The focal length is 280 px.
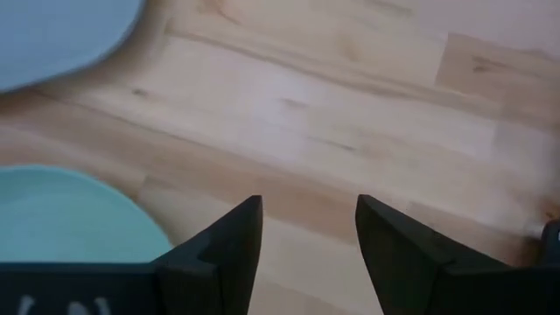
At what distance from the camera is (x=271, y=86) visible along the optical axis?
219 millimetres

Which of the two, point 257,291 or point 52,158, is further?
point 52,158

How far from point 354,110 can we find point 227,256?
0.173 metres

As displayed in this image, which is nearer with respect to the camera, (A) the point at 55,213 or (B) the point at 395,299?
(B) the point at 395,299

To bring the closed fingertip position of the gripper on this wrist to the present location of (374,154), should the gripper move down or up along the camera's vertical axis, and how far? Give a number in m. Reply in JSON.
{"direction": "up", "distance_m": 0.022}

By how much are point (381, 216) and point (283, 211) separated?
132mm

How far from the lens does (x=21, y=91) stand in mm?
234

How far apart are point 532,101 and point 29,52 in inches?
15.52

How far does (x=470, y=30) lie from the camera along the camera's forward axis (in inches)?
8.33

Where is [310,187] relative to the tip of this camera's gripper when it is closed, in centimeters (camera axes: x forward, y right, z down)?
(10.1, 0.9, 0.2)

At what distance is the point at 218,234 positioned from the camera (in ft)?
0.242

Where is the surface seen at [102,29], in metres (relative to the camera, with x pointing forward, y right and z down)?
(0.231, -0.148, -0.107)

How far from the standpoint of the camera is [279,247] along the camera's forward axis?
0.681 ft

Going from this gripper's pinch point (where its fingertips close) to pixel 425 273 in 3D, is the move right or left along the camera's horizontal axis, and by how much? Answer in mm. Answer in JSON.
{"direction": "right", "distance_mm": 20}

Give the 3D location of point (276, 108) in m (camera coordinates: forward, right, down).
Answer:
(0.217, -0.006, -0.039)

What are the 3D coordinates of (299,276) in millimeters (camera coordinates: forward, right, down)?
(205, 12, 84)

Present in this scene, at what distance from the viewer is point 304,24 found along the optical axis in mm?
222

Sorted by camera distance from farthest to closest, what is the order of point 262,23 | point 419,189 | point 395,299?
point 262,23 → point 419,189 → point 395,299

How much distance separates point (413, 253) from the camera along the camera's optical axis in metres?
0.066

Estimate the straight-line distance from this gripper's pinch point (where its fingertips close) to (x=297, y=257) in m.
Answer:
0.110

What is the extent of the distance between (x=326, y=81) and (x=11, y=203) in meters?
0.261

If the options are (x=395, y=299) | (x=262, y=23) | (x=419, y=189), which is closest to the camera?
(x=395, y=299)

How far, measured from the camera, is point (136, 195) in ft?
0.719

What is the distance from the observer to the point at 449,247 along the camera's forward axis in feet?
0.213

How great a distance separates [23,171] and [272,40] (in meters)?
0.205

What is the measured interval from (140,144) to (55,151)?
0.072 m

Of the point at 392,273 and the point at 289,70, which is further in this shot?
the point at 289,70
